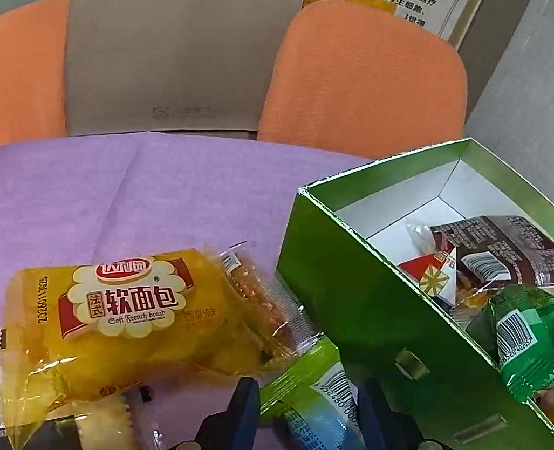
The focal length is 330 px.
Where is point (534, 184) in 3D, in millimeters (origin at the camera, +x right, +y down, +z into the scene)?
(594, -136, 615)

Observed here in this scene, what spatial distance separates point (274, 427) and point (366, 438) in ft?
0.161

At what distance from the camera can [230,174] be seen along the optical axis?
245 mm

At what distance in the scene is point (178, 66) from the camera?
0.543m

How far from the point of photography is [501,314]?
8.5 cm

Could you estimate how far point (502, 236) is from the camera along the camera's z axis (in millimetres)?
174

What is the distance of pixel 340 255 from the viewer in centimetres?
11.6

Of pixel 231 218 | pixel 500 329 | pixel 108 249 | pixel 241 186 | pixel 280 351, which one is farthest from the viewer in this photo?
pixel 241 186

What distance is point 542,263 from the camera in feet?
0.478

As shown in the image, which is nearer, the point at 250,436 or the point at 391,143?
the point at 250,436

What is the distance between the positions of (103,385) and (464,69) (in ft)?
2.242

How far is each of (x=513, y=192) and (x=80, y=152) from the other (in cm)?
35.8

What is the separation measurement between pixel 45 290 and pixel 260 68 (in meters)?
0.578

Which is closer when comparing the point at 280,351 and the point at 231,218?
the point at 280,351

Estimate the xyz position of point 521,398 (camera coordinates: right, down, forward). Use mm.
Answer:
(70, 46, 66)

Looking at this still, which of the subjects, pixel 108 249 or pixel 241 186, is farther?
pixel 241 186

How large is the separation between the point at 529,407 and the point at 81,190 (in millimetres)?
270

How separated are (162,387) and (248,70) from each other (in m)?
0.574

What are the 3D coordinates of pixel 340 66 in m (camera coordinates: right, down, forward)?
(0.091, -0.259, 0.484)

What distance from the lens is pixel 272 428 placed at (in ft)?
0.387

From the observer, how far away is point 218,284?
127mm

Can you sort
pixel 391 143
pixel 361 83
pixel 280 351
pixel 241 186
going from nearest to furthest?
1. pixel 280 351
2. pixel 241 186
3. pixel 361 83
4. pixel 391 143

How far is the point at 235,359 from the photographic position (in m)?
0.127
